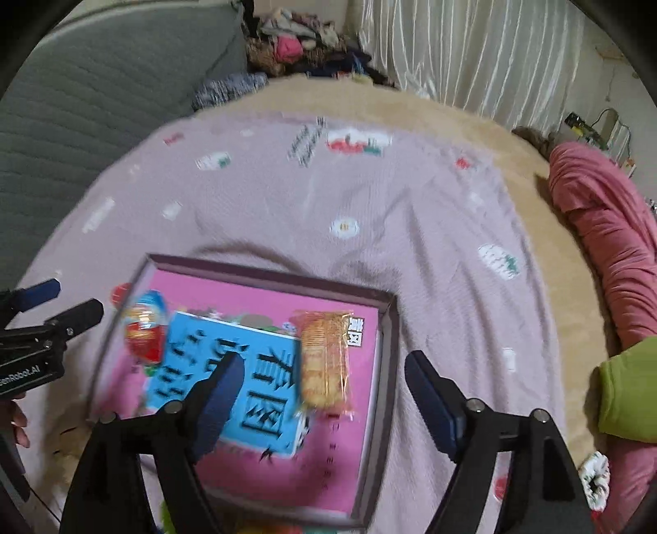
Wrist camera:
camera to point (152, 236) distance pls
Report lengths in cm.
30.6 cm.
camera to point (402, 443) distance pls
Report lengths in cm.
18.9 cm.
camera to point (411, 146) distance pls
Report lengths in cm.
48.9 cm.
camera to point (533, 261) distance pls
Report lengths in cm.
31.1 cm.
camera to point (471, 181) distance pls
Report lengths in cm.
42.2 cm.
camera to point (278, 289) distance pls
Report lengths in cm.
27.0 cm.
